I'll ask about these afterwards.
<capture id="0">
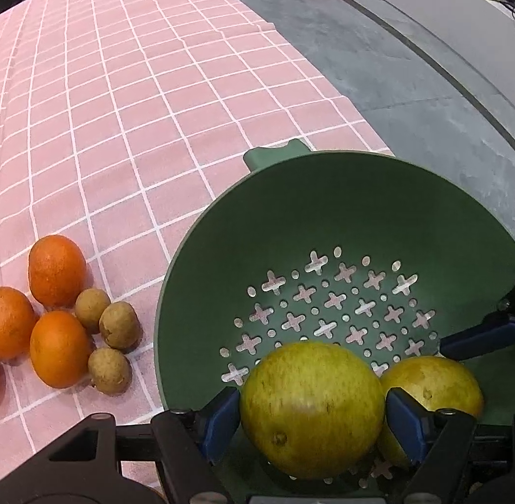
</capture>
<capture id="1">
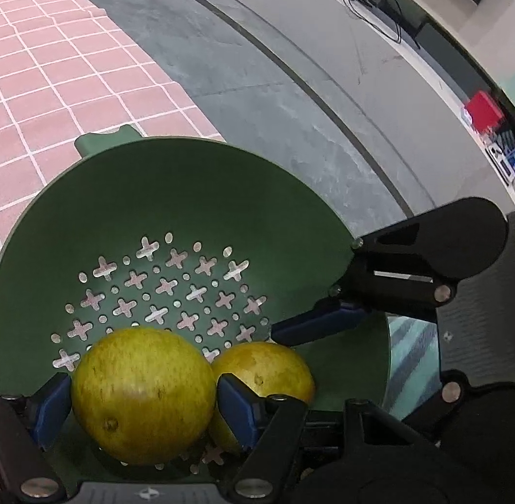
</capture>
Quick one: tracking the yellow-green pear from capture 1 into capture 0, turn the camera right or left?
right
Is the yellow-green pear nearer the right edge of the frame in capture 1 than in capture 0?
no
